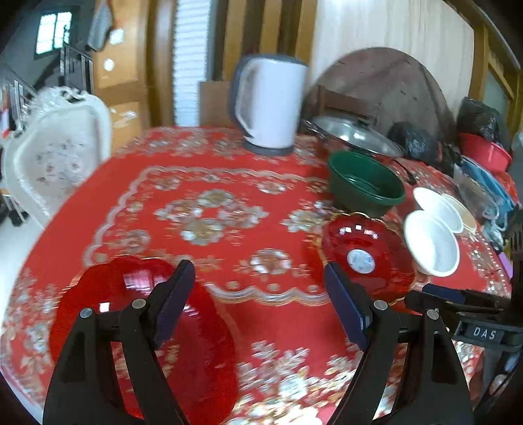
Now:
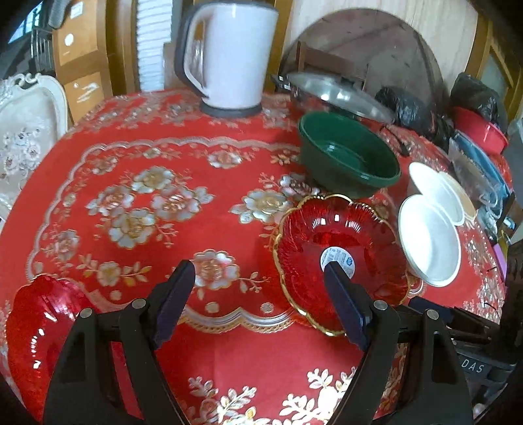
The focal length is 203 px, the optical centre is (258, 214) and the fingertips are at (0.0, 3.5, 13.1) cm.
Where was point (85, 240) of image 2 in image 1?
[157, 238]
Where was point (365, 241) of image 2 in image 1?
[380, 244]
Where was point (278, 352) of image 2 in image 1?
[326, 320]
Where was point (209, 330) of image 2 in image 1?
[272, 303]
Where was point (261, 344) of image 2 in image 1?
[312, 313]
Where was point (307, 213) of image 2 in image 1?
[337, 225]
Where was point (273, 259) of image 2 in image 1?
[315, 256]
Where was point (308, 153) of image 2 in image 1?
[335, 183]
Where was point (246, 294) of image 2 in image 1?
[297, 278]
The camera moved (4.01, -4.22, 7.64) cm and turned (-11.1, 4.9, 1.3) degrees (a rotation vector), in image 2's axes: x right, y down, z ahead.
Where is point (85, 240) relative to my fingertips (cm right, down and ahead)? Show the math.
In image 1: (157, 238)
Lens distortion: too large to triangulate
Depth by eye ≈ 17.1 cm
Right of the camera ≈ -20.4 cm
Down from the camera ≈ 3.1 cm
Offset = (right, down, depth) − fingertips = (-20.4, 3.1, 17.1) − (0.0, 3.5, 13.1) = (-20.4, -0.4, 4.0) cm
Between the fingers? no
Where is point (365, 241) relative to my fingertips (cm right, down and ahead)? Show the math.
In image 1: (380, 244)
Lens distortion: too large to triangulate
Depth by eye ≈ 22.3 cm
Right of the camera ≈ 13.1 cm
Down from the camera ≈ 3.3 cm
Offset = (right, down, depth) − fingertips = (13.1, 3.3, 22.3) − (0.0, 3.5, 13.1) = (13.1, -0.2, 9.2) cm
Between the fingers? no
